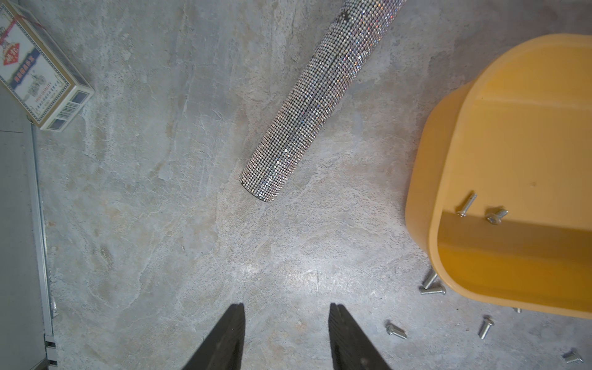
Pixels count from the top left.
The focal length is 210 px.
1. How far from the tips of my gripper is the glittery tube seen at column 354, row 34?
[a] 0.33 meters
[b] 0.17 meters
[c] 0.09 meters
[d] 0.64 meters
[b]
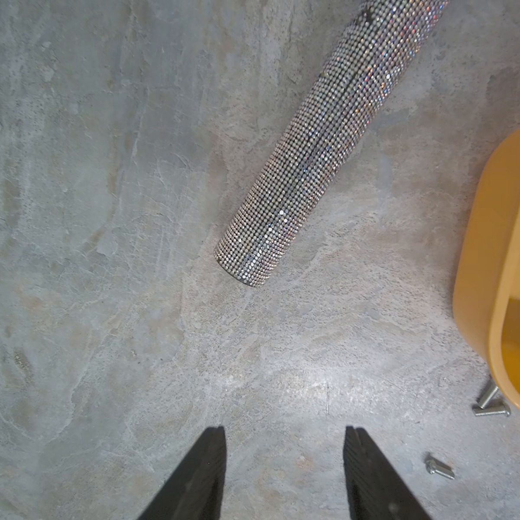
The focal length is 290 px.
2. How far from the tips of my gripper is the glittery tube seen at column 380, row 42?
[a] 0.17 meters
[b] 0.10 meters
[a]
